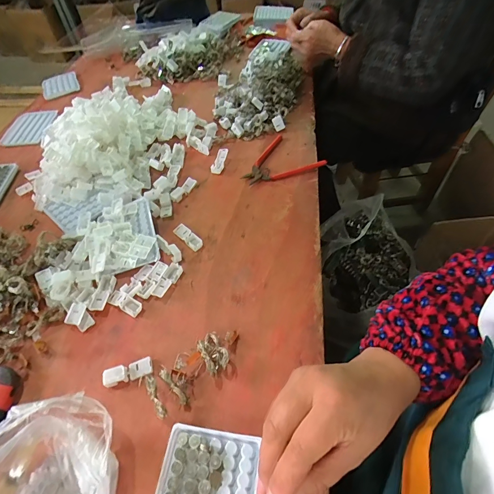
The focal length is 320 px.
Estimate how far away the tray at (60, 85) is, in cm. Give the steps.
Edges: (42, 93), (78, 81)
Actual span across the view ≈ 10.2 cm
Span in the image = √((78 - 42)² + (93 - 81)²) = 38 px
Distance = focal length × actual span / span in the image = 320 × 10.2 / 38 = 85.9 cm
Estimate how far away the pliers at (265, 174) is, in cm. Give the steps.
Edges: (281, 135), (245, 179)
Actual span across the view ≈ 10.6 cm
Span in the image = √((281 - 245)² + (179 - 135)²) = 57 px
Distance = focal length × actual span / span in the image = 320 × 10.6 / 57 = 59.5 cm
